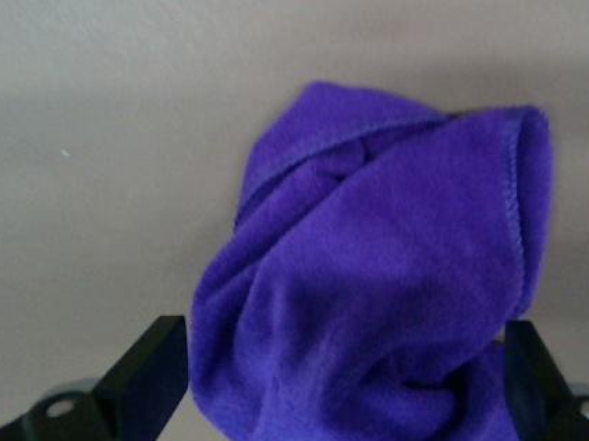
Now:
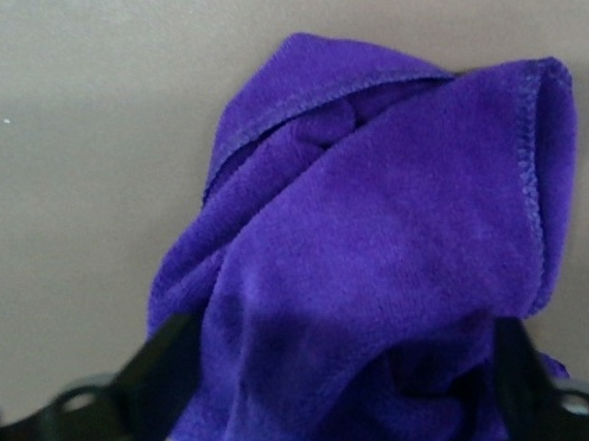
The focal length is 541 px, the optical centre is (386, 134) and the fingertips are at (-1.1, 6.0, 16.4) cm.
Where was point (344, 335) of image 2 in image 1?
[358, 337]
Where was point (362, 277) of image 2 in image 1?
[372, 290]
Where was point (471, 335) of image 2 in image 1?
[461, 338]
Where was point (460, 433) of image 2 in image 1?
[452, 418]
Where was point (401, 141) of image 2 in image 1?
[404, 174]
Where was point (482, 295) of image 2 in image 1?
[471, 304]
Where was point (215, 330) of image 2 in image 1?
[247, 333]
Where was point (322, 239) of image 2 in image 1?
[339, 259]
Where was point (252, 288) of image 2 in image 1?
[281, 299]
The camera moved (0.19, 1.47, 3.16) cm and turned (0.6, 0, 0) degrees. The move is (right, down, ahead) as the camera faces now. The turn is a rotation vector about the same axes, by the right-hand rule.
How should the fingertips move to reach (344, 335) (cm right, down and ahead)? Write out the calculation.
Match in image 1: (358, 337)
Lens distortion: small
With the camera's turn undone = (358, 337) rotated by (-0.6, 0, 0) degrees = (358, 343)
Parallax in x = 358 - 344 = 14 px
Pixels from centre = 358 - 386 = -28 px
Depth = (focal length * move right - pixels from centre * move ahead) / parallax = (541 * 0.19 - (-28) * 3.16) / 14 = (102.79 - (-88.48)) / 14 = 191.27 / 14 = 13.7 cm
Right of the camera = (x - centre x) * depth / focal length = (344 - 386) * 13.7 / 541 = -1.1 cm
Down from the camera = (y - centre y) * depth / focal length = (335 - 134) * 13.7 / 541 = 5.1 cm
From the fingertips = (right, down, depth) - fingertips = (-1.1, 5.1, 13.7) - (-1.1, 6.0, 16.4) = (0.0, -0.9, -2.7) cm
Would closing now pinch that exact spot? maybe
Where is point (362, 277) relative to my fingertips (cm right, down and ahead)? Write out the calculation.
Match in image 1: (372, 290)
Lens distortion: small
With the camera's turn undone = (372, 290) rotated by (-0.6, 0, 0) degrees = (372, 296)
Parallax in y = 296 - 277 = 19 px
Pixels from centre = 296 - 134 = 162 px
Depth = (focal length * move down - pixels from centre * move ahead) / parallax = (541 * 1.47 - 162 * 3.16) / 19 = (795.27 - 511.92) / 19 = 283.35 / 19 = 14.9 cm
Right of the camera = (x - centre x) * depth / focal length = (362 - 386) * 14.9 / 541 = -0.7 cm
Down from the camera = (y - centre y) * depth / focal length = (277 - 134) * 14.9 / 541 = 3.9 cm
From the fingertips = (right, down, depth) - fingertips = (-0.7, 3.9, 14.9) - (-1.1, 6.0, 16.4) = (0.4, -2.1, -1.5) cm
Would closing now pinch that exact spot? no
